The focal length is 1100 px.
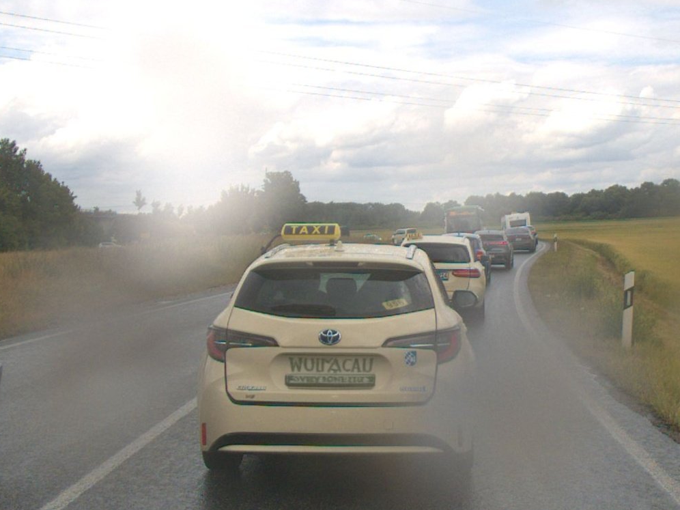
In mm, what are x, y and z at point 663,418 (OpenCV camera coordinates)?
(2736, 1320, 9205)

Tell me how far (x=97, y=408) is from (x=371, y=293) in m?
2.97

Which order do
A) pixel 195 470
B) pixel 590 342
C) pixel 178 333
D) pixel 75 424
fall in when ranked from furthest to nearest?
pixel 178 333, pixel 590 342, pixel 75 424, pixel 195 470

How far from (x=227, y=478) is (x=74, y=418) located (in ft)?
11.0

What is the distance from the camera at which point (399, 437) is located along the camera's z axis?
20.1 ft

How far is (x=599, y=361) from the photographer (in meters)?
13.0

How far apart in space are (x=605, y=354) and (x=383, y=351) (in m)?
7.85

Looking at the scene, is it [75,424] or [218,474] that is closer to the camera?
[218,474]

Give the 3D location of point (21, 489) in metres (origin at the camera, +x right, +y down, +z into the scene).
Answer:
(-2.17, 1.52, 7.71)

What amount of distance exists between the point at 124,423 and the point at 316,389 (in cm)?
335

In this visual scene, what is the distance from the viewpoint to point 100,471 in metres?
7.18

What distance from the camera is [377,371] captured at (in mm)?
6188

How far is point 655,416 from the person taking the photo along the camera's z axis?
9.38 m

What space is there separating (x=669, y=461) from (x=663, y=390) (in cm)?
249

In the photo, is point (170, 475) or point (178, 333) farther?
point (178, 333)

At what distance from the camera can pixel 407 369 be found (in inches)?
243

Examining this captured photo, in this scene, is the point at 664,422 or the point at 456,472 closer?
the point at 456,472

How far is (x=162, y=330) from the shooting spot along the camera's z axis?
1769cm

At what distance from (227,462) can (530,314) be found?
15261mm

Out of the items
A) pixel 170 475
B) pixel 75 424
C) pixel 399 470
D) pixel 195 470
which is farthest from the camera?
pixel 75 424

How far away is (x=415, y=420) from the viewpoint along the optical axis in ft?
20.0

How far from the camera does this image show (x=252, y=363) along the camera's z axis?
6.23 metres

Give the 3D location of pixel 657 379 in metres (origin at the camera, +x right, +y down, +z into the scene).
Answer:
(3.11, 1.16, 10.63)
